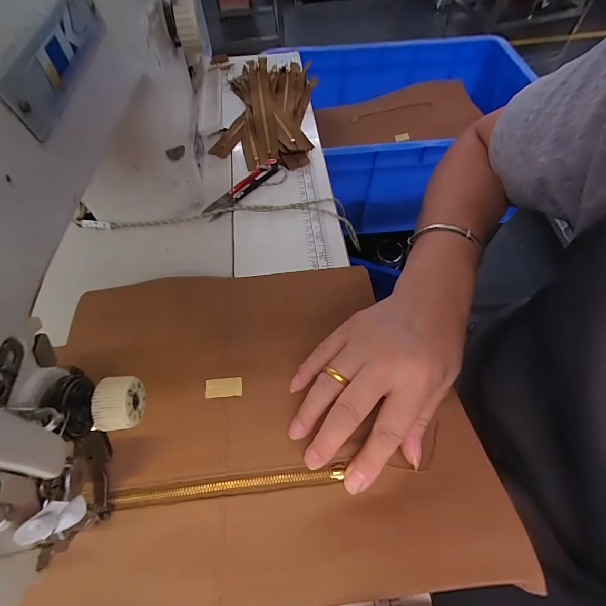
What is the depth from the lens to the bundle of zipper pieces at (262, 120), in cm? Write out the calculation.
Edges: (259, 56), (259, 165)
True size across the line of sight ≈ 14.8 cm
Size in the image = 165 - 56 = 109 px
Focal length ≈ 330 px
Distance = focal length × true size / size in the image = 330 × 14.8 / 109 = 44.8 cm
